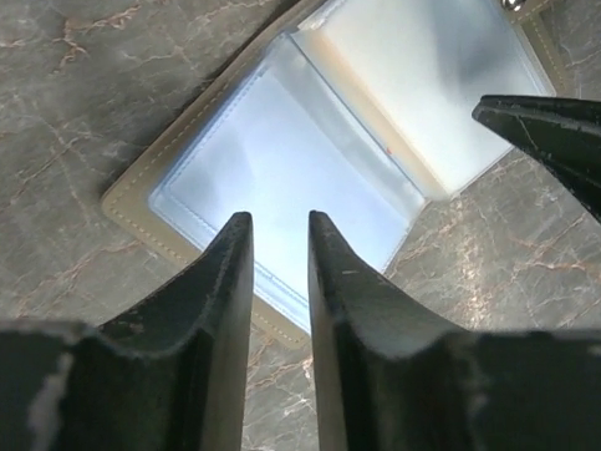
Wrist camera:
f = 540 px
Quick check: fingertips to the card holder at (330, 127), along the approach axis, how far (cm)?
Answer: 4.6 cm
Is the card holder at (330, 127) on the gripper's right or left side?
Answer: right
